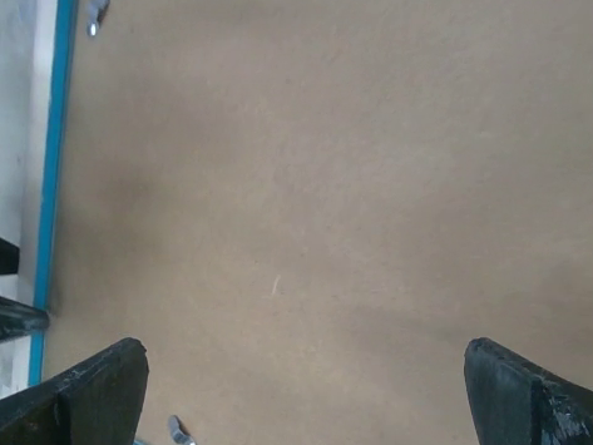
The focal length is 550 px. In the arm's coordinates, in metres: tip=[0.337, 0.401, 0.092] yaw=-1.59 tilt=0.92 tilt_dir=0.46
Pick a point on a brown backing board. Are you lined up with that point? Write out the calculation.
Brown backing board: at (399, 168)
Spot straight below the gripper: (401, 315)
Error right in the picture ≈ 0.000 m
Error up in the picture ≈ 0.055 m
Picture right, in the arm's axes = (cos(yaw), sin(yaw)) = (cos(-1.59), sin(-1.59)) = (-0.019, -1.000)
Picture up, in the arm's axes = (-sin(yaw), cos(yaw)) = (1.000, -0.019)
Move = error right × picture right + error up × picture up = 0.000 × (-0.019, -1.000) + 0.055 × (1.000, -0.019) = (0.055, -0.001) m
New position = tip + move = (0.337, 0.401) + (0.055, -0.001) = (0.392, 0.400) m
Length of the move = √(0.055² + (-0.001)²) = 0.055 m
Lined up (within 0.02 m)? 0.055 ≥ 0.02, so no
